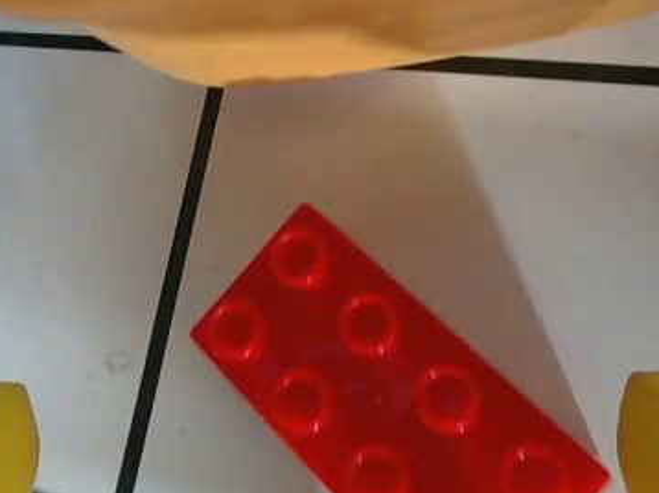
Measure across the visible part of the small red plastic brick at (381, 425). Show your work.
Real size ≈ 3.0 cm
Opposite edges: (328, 485), (460, 339)
Size in pixels = √((460 − 328)² + (485 − 339)²) = 197 px
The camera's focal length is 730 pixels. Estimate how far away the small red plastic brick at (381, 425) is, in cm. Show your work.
Depth = focal length × real size ÷ size in pixels = 730 × 3.0 ÷ 197 = 11.1 cm
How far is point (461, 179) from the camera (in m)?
0.14
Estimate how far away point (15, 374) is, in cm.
15.6
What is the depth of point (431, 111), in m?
0.14
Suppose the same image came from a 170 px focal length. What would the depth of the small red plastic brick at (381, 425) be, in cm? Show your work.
Depth = focal length × real size ÷ size in pixels = 170 × 3.0 ÷ 197 = 2.6 cm
